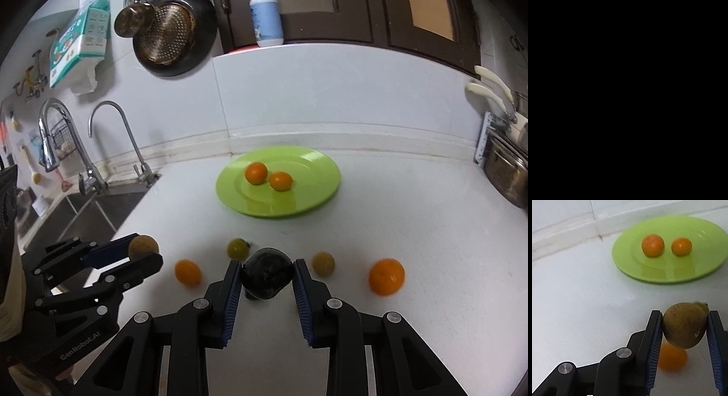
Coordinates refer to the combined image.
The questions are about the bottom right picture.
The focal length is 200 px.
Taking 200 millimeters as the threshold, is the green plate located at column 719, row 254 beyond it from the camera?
Yes.

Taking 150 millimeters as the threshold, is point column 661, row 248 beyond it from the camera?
Yes.

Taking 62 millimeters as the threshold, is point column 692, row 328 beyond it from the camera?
Yes.

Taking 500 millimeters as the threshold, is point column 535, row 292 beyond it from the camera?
No.

